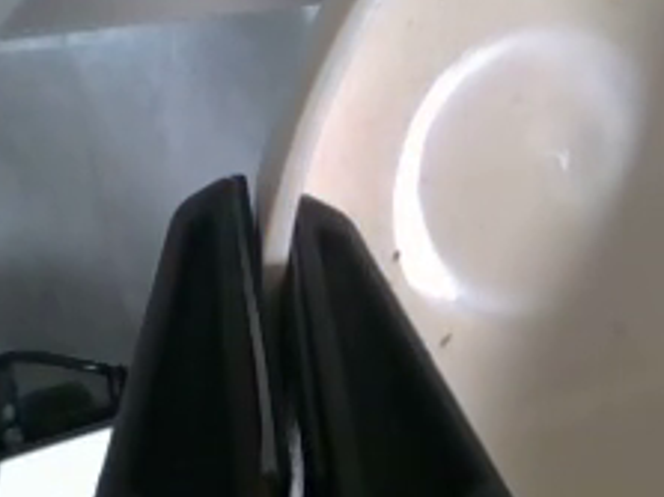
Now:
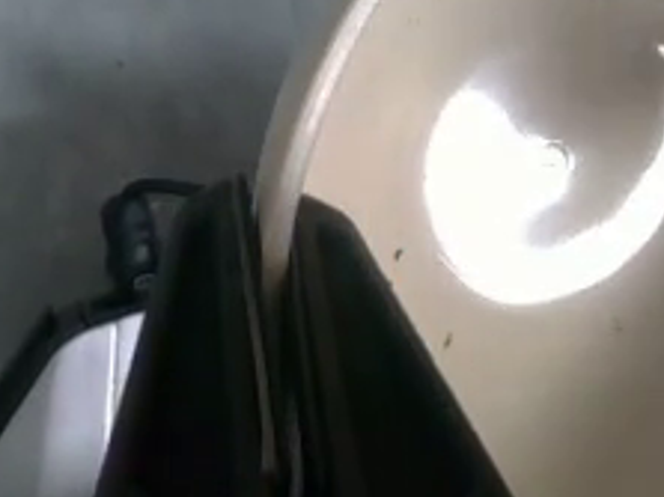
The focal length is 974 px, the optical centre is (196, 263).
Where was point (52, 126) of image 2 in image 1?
out of view
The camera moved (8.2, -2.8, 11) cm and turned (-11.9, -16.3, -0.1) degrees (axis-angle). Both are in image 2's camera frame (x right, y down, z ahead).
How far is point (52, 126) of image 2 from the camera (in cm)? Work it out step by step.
In image 1: out of view, so can't triangulate
Depth by eye ≈ 64.0 cm
